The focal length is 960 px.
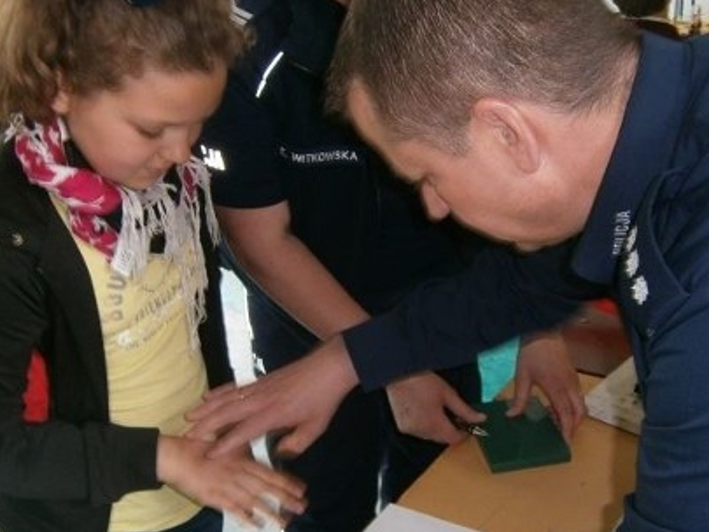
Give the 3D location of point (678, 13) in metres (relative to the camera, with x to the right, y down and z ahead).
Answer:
(2.50, -1.95, 7.31)

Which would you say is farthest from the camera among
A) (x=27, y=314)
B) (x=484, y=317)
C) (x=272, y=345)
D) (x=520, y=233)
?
(x=272, y=345)

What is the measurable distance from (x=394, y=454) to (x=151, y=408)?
69 centimetres

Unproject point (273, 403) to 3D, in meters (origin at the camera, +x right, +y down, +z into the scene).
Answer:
(-0.13, 0.22, 1.53)

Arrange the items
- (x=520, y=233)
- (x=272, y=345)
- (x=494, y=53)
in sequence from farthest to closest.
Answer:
1. (x=272, y=345)
2. (x=520, y=233)
3. (x=494, y=53)

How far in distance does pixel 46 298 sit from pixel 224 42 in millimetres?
414

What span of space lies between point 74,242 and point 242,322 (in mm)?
2545

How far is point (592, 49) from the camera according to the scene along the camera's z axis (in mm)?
894

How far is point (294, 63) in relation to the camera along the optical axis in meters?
1.61

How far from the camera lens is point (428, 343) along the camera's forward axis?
154 cm

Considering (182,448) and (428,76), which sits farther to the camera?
(182,448)

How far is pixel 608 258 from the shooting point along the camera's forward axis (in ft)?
3.31

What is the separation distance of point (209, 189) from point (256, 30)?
28 cm

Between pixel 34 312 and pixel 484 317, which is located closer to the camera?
pixel 34 312

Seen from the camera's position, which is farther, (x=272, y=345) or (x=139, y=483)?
(x=272, y=345)

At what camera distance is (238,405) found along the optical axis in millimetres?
1477

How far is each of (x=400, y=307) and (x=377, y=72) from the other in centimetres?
70

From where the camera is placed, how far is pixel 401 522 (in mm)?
1454

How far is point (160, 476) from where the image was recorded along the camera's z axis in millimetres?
1335

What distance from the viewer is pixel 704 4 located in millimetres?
8169

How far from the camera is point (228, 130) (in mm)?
1614

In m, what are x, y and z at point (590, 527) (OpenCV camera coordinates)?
(0.35, 0.39, 1.41)

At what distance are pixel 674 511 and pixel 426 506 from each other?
0.71 m
